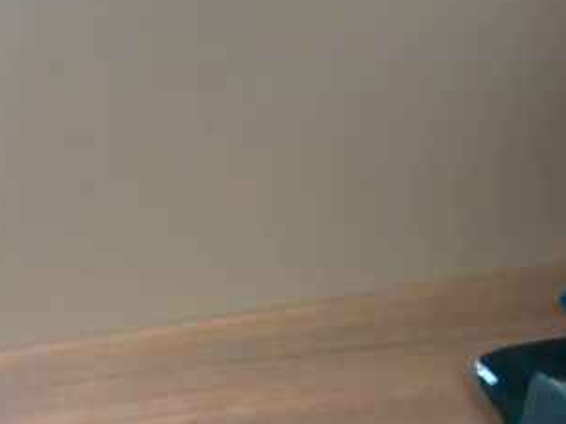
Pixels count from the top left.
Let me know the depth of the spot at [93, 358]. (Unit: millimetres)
About 637mm.
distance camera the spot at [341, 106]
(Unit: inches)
That's 23.4in.
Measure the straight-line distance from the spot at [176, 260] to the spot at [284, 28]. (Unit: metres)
Roughly 0.271m.
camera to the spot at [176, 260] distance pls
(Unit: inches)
Estimated at 25.6in.
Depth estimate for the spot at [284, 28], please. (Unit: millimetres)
Estimated at 567mm.
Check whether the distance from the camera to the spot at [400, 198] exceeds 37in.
Nope
